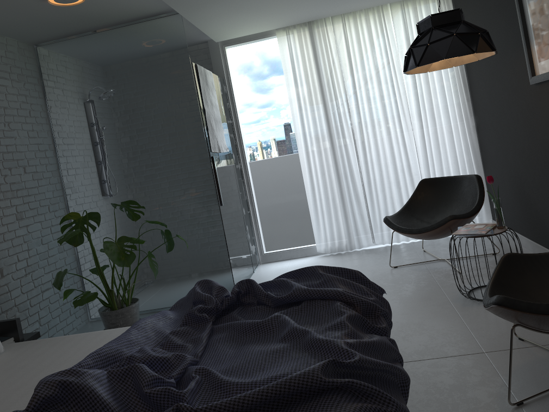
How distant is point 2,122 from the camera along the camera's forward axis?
3.70m

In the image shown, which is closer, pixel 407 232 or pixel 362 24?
pixel 407 232

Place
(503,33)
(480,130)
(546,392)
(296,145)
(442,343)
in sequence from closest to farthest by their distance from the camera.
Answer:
(546,392)
(442,343)
(503,33)
(480,130)
(296,145)

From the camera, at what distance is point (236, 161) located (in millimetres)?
5177

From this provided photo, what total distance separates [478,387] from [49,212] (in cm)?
350

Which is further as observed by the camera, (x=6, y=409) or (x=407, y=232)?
(x=407, y=232)

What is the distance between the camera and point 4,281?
11.5 feet

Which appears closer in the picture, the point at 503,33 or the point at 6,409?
the point at 6,409

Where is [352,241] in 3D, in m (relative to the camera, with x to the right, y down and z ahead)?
(0.84, 0.38, 5.22)

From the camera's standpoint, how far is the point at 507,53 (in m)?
3.63

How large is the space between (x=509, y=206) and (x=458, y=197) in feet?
1.58

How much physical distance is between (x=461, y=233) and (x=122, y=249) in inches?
89.6

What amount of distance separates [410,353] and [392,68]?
3.20m

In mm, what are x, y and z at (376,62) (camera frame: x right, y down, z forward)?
(1064, -1491, 4883)

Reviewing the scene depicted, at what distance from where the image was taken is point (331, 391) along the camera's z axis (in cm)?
138

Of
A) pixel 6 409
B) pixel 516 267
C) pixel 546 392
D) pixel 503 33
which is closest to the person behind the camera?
pixel 6 409

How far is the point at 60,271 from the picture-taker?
347 cm

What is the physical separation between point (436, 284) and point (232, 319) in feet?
6.85

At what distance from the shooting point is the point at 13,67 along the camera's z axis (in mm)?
3910

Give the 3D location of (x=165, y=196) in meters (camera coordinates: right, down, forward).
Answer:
(-0.96, -0.09, 4.25)

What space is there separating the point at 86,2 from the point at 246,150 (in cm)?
237

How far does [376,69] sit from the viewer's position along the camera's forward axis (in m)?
4.89

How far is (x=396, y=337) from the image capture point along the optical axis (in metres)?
2.91
